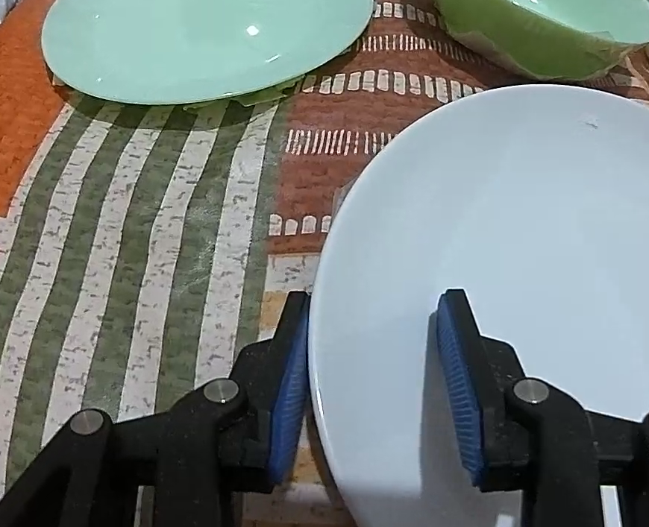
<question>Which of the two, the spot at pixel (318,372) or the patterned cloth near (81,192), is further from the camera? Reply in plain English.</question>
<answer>The farther one is the patterned cloth near (81,192).</answer>
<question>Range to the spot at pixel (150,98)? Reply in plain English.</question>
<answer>Looks like 6.5 in.</answer>
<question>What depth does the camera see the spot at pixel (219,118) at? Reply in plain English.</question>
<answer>It's roughly 6.9 in from the lens.</answer>
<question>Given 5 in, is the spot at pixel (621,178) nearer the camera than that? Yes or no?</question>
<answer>no</answer>
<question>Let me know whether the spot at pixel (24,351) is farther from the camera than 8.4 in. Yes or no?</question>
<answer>no</answer>
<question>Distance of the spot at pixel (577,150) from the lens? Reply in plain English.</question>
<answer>I'd estimate 6.0 in.</answer>
